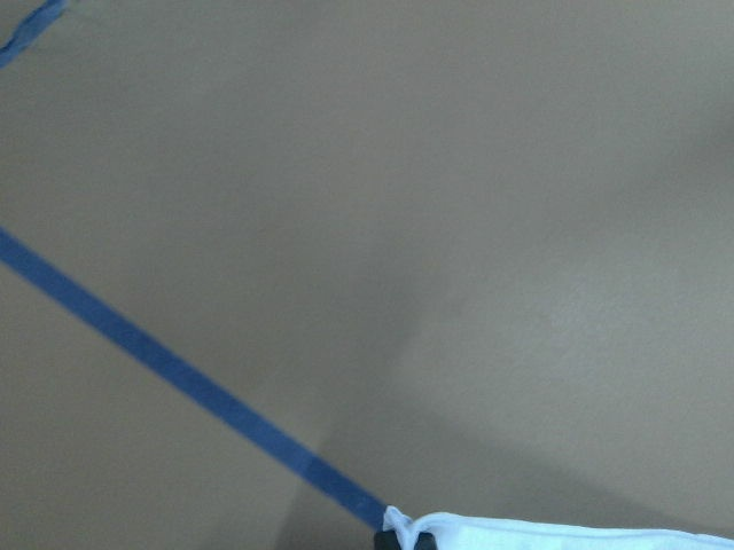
Seen from the camera, which is farther off, the spot at pixel (233, 490) or the spot at pixel (725, 20)? Reply in plain English.
The spot at pixel (725, 20) is farther.

Seen from the camera, which is farther off, the spot at pixel (67, 304) or the spot at pixel (226, 96)? Reply in plain English.
The spot at pixel (226, 96) is farther.

How far is the spot at pixel (75, 275) from me, looking through this camera? Reply in plain English.
About 0.210m.

How far into the scene is the spot at pixel (455, 414), counting from the camera? Reply in plain English.
It's 0.225m away.

the depth at the spot at pixel (445, 447)? Reply in plain English.
About 0.220m.

How much distance lies between the spot at pixel (226, 96) and the spot at pixel (67, 304), point to point? Reply in plain English.
Just about 0.111m.

Measure how far the spot at pixel (725, 20) and the spot at pixel (75, 275) are from each other. Reply in plain English.
About 0.368m, straight-line.

